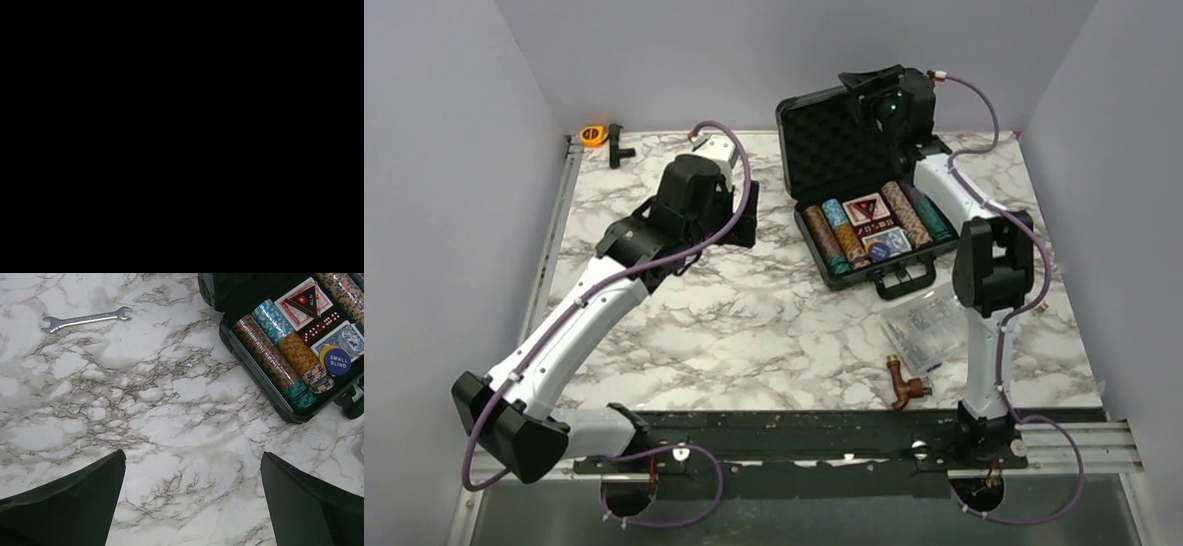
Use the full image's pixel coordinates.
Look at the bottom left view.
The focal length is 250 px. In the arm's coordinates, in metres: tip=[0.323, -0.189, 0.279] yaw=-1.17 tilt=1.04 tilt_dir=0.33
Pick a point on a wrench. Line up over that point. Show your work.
Wrench: at (85, 320)
Spot straight below the gripper: (182, 465)
Offset right in the picture ≈ -0.168 m
Offset up in the picture ≈ 0.245 m
Picture right, in the arm's axes = (cos(yaw), sin(yaw)) = (cos(-1.17), sin(-1.17)) = (0.390, -0.921)
Picture up, in the arm's axes = (-sin(yaw), cos(yaw)) = (0.921, 0.390)
Move = offset right × picture right + offset up × picture up = -0.168 × (0.390, -0.921) + 0.245 × (0.921, 0.390) = (0.160, 0.250) m
New position = tip + move = (0.323, -0.189) + (0.160, 0.250) = (0.483, 0.061) m
Length of the move = √(0.160² + 0.250²) = 0.297 m
Already lined up (within 0.02 m)? 0.297 ≥ 0.02, so no
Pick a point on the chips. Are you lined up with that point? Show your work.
Chips: at (277, 358)
Spot straight below the gripper: (182, 465)
Offset right in the picture ≈ 0.150 m
Offset up in the picture ≈ 0.166 m
Picture right, in the arm's axes = (cos(yaw), sin(yaw)) = (cos(-1.17), sin(-1.17)) = (0.390, -0.921)
Picture up, in the arm's axes = (-sin(yaw), cos(yaw)) = (0.921, 0.390)
Move = offset right × picture right + offset up × picture up = 0.150 × (0.390, -0.921) + 0.166 × (0.921, 0.390) = (0.211, -0.073) m
New position = tip + move = (0.323, -0.189) + (0.211, -0.073) = (0.534, -0.262) m
Length of the move = √(0.211² + (-0.073)²) = 0.223 m
Lined up (within 0.02 m)? 0.223 ≥ 0.02, so no
